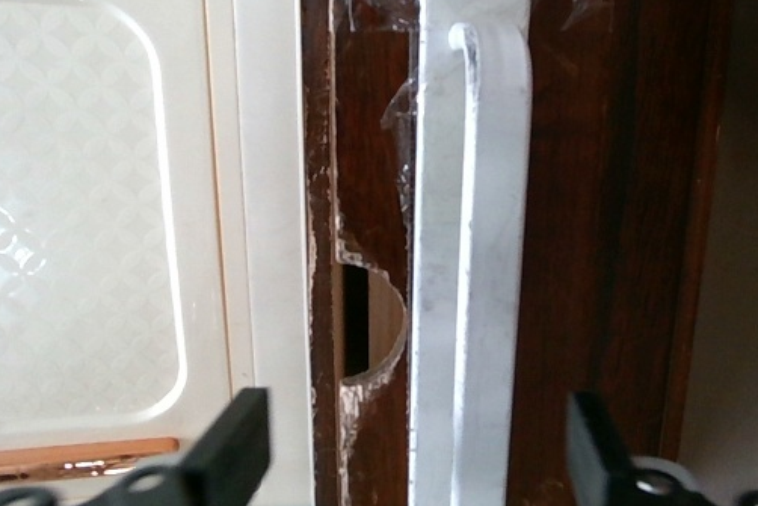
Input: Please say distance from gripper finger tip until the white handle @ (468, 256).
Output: 1.8 inches
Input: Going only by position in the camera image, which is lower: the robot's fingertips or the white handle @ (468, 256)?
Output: the robot's fingertips
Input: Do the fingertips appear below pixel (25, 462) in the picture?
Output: no
